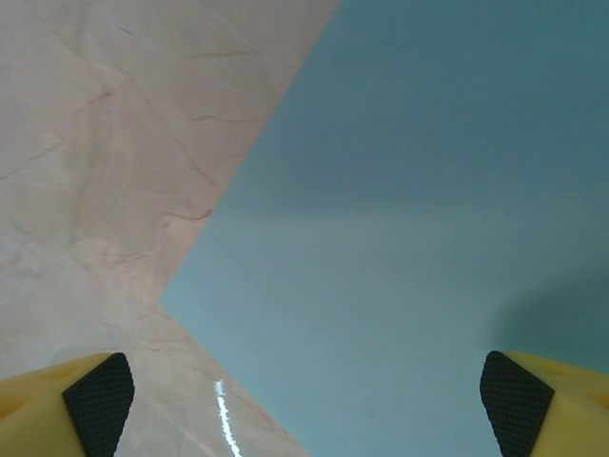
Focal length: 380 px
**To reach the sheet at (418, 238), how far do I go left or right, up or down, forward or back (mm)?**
29 millimetres right, 27 millimetres up, 20 millimetres forward

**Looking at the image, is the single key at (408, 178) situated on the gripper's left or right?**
not in this picture

